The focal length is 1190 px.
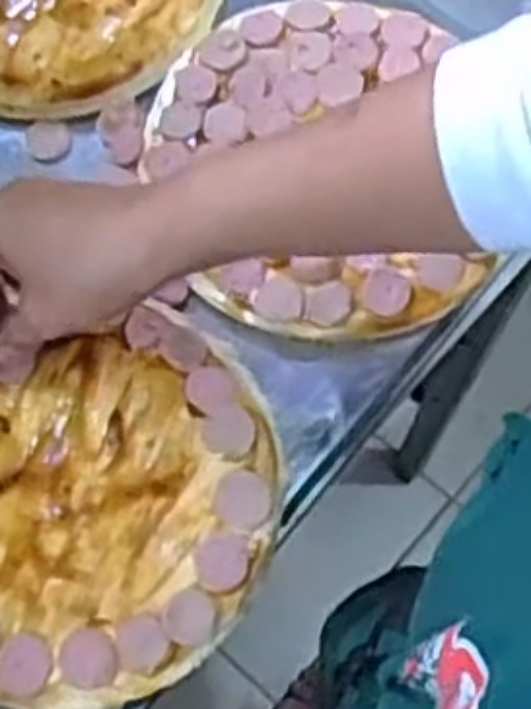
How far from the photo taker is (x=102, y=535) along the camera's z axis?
558 millimetres

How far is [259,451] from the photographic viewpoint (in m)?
0.573

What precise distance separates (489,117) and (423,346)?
214 mm

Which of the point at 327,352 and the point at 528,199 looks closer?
the point at 528,199

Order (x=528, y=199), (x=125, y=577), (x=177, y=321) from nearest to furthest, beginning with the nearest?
(x=528, y=199) → (x=125, y=577) → (x=177, y=321)

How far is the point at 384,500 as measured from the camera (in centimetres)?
144.2

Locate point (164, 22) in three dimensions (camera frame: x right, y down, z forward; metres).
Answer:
(-0.057, -0.189, 0.660)

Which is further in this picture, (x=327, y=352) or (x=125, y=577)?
(x=327, y=352)

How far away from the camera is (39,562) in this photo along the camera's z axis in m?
0.561

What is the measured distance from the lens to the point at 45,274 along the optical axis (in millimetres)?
514

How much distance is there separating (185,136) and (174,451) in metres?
0.178

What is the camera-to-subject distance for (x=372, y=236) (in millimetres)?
475

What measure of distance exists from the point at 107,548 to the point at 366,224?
0.657 ft

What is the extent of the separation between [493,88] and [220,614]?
268 millimetres

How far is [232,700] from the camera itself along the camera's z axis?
52.57 inches

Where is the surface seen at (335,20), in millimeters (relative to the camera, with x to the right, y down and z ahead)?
(39, -187, 656)

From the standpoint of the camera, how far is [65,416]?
1.911ft

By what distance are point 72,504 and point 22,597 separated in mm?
48

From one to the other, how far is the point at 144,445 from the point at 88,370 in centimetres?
5.2

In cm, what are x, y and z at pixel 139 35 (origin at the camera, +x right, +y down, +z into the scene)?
(-7.1, -17.9, 65.4)

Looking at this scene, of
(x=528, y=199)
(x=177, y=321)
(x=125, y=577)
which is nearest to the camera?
(x=528, y=199)

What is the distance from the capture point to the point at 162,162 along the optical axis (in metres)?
0.636
